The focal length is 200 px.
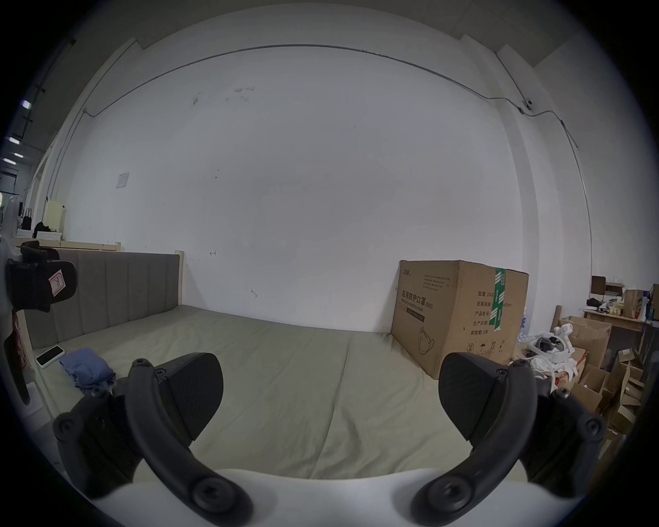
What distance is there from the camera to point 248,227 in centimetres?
118.6

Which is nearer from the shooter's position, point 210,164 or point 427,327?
point 427,327

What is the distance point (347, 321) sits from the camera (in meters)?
1.224

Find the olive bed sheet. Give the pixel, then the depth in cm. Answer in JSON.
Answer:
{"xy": [302, 375], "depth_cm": 62.6}

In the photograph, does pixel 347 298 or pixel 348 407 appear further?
pixel 347 298

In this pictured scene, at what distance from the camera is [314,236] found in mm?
1209

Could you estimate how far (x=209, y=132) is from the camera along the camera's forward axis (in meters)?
1.155

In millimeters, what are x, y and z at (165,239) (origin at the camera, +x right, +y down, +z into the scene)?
(-1259, -188, 1146)

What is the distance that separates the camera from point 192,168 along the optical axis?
1154 millimetres

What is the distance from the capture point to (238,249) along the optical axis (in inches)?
46.65

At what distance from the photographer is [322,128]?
119.8 cm

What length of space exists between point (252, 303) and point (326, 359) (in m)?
0.657

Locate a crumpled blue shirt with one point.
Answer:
(86, 371)

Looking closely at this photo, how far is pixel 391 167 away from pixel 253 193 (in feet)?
3.165

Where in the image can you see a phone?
(50, 356)

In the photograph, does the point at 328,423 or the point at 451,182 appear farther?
the point at 451,182

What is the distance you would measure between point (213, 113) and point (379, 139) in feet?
4.678

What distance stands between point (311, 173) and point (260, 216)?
43.9cm

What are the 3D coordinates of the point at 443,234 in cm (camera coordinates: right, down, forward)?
(82.0, -20.8, 123.8)

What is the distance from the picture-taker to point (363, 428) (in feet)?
1.258
